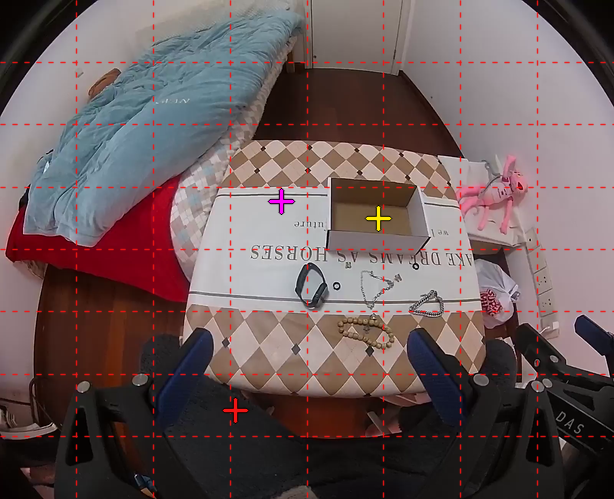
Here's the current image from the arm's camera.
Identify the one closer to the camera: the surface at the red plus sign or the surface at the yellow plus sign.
the surface at the red plus sign
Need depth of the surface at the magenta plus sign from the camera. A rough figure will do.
19 inches
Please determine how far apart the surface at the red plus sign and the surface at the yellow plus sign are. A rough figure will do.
17 inches
